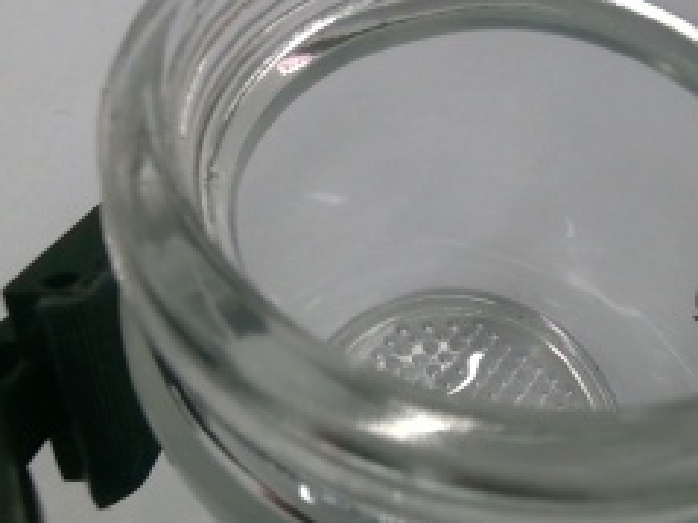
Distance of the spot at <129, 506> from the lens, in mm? 133 mm
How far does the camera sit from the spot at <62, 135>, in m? 0.187 m
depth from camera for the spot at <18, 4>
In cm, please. 21.9 cm
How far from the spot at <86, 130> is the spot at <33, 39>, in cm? 4.6 cm
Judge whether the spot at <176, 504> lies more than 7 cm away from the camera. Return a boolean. true
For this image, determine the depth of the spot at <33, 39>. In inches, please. 8.3 in
